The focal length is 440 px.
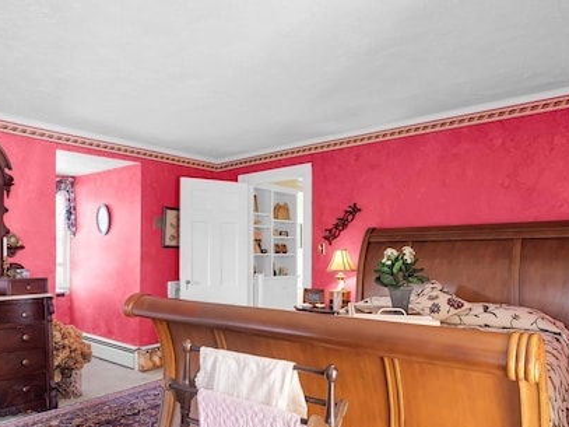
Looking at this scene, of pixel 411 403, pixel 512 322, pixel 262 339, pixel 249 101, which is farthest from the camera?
pixel 249 101

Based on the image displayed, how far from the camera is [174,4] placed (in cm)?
232

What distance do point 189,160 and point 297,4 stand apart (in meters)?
3.61

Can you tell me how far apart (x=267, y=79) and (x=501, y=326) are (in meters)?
2.42

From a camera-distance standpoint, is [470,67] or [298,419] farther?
[470,67]

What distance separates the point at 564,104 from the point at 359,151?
5.88ft

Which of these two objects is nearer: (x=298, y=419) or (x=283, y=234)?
(x=298, y=419)

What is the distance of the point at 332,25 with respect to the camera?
101 inches

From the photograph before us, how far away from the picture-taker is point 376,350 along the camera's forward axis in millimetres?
1324

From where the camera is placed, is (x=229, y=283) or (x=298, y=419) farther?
(x=229, y=283)

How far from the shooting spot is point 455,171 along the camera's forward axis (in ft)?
13.5

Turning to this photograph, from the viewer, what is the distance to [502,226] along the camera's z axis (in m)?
3.72

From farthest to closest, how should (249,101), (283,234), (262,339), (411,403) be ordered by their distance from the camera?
(283,234)
(249,101)
(262,339)
(411,403)

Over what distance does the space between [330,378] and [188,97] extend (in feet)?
9.69

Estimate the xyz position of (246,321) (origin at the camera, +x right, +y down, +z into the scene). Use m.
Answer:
(-0.14, 0.41, 1.62)

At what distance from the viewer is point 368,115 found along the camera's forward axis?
421 cm

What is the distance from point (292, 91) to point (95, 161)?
274 cm

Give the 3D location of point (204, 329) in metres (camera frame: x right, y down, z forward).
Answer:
(-0.36, 0.53, 1.95)

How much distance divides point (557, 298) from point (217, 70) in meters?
3.02

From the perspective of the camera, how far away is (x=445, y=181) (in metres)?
4.15

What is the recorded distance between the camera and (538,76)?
3362 mm

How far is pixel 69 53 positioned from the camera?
2842mm

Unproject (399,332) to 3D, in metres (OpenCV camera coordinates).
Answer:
(0.34, 0.36, 1.30)
